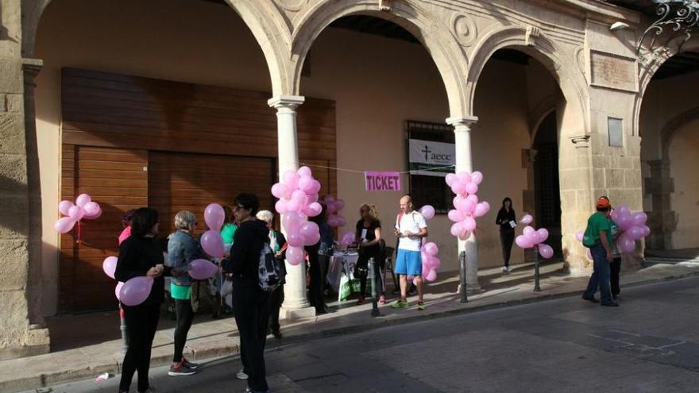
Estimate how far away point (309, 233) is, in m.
7.062
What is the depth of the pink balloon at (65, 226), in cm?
828.1
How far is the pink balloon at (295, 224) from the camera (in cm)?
709.4
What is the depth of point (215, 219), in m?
5.895
